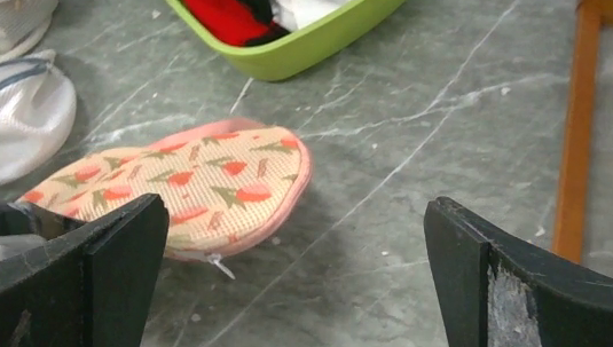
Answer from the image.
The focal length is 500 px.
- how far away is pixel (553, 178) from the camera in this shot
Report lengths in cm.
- roughly 43.4 cm
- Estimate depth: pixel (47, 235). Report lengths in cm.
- roughly 23.8 cm
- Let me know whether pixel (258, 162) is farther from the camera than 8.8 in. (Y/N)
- Y
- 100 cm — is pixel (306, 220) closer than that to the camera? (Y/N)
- Y
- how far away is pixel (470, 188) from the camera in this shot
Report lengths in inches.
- roughly 17.5 in
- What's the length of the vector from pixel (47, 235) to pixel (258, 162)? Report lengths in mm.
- roughly 172 mm
